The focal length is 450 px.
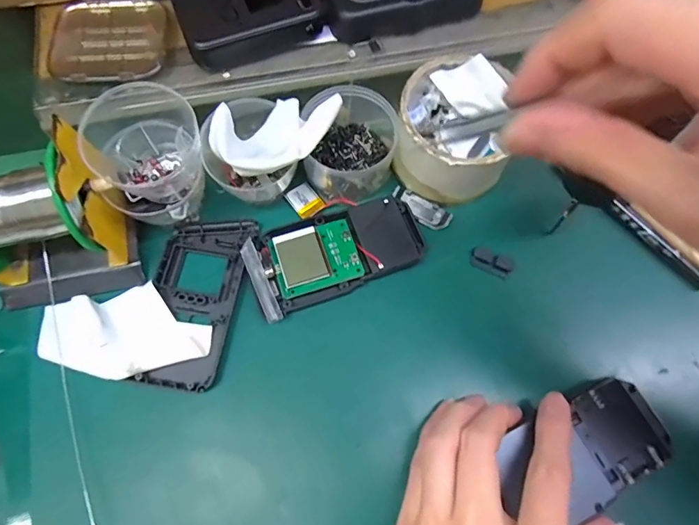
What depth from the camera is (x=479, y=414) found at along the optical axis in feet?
0.804

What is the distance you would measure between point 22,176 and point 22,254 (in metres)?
0.066

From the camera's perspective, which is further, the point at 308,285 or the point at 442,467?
the point at 308,285

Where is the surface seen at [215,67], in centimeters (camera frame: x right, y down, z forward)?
(-8.6, -12.4, 28.9)

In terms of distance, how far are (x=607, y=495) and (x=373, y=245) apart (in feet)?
0.631

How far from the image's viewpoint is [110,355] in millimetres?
271

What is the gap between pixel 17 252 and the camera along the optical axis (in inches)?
11.62

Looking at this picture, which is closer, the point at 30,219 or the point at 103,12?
the point at 30,219

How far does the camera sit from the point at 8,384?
0.273 metres

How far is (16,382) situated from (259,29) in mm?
265

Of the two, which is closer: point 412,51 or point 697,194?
point 697,194

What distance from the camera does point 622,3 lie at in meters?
0.132

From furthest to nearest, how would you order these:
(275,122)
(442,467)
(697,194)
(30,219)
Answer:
(275,122)
(30,219)
(442,467)
(697,194)

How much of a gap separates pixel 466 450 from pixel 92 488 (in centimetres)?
20.5

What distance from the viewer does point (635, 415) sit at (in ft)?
0.863

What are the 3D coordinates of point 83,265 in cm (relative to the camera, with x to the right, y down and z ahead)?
(-17.5, 0.2, 29.5)

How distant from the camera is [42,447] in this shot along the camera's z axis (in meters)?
0.260

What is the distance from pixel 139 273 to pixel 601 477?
0.996 ft

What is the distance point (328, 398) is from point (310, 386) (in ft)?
0.052

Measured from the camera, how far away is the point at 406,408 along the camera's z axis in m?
0.329

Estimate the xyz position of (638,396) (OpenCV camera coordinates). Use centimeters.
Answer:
(16.7, 7.7, 26.4)

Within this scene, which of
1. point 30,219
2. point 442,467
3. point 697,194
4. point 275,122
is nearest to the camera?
point 697,194

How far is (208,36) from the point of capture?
27.8cm
